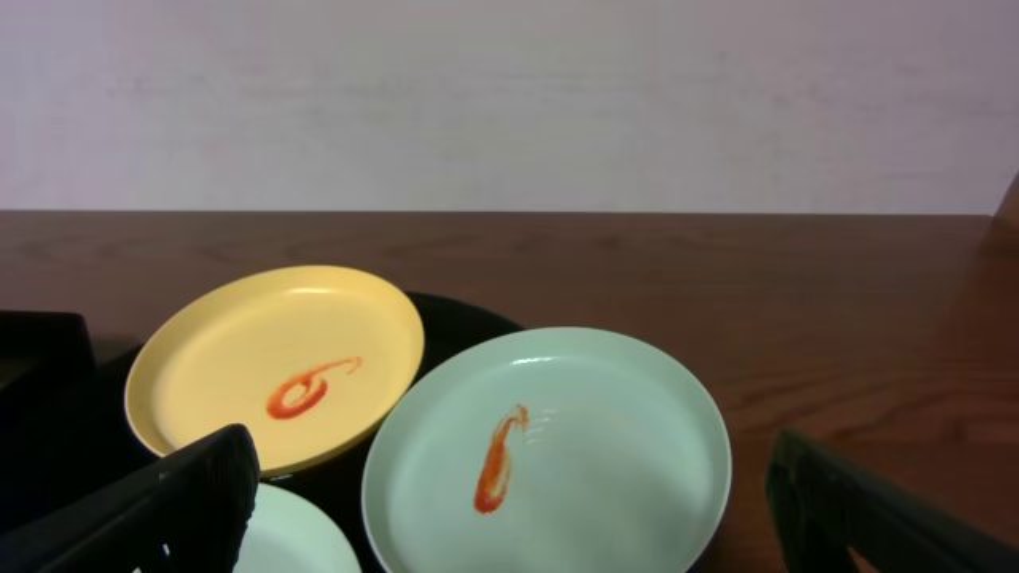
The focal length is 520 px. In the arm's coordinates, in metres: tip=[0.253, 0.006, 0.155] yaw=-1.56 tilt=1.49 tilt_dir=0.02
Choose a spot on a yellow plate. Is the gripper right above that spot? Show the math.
Yellow plate: pixel (284, 357)
Where the gripper would land: below the image
Gap right in the image ~ -0.163 m
Gap up in the image ~ 0.222 m
Image right, in the arm's axes = (cos(yaw), sin(yaw)) = (cos(-1.56), sin(-1.56)) = (0.011, -1.000)
Image up, in the arm's axes = (-sin(yaw), cos(yaw)) = (1.000, 0.011)
Move = gap right * image right + gap up * image up = -0.163 * (0.011, -1.000) + 0.222 * (1.000, 0.011) = (0.220, 0.165) m
New position = tip + move = (0.253, 0.006) + (0.220, 0.165) = (0.473, 0.171) m
Distance to move = sqrt(0.220**2 + 0.165**2) = 0.275 m
Lined up (within 0.02 m)? 0.275 >= 0.02, so no
